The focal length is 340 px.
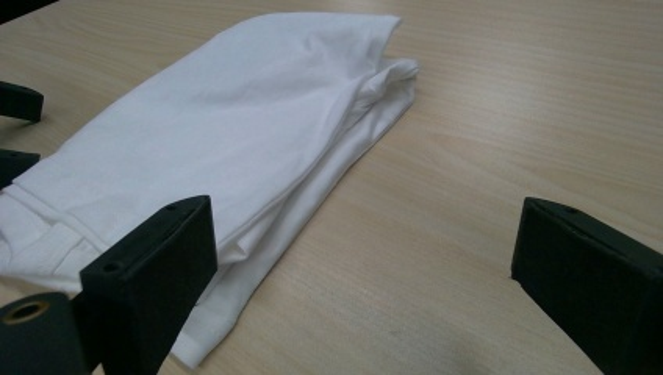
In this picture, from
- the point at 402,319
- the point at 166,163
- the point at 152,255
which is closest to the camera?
the point at 152,255

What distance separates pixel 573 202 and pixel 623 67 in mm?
134

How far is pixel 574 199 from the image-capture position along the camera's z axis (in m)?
0.162

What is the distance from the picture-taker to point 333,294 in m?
0.143

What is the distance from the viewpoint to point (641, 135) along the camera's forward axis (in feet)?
0.606

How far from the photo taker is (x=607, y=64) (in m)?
0.229

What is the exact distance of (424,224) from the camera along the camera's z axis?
161 mm

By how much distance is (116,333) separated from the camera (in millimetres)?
61

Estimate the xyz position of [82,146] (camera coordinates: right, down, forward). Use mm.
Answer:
(-145, -24, 197)

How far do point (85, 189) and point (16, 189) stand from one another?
3.5 cm

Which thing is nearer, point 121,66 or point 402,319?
point 402,319

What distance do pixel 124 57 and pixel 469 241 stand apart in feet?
1.080

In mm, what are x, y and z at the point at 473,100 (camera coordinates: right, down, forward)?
(91, -56, 218)

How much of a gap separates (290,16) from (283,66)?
5.5 centimetres

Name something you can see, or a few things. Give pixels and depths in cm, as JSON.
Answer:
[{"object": "cloth", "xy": [235, 133], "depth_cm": 20.1}]

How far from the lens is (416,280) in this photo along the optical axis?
0.144 meters

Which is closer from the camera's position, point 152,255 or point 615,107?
point 152,255

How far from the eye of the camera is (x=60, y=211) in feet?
0.543
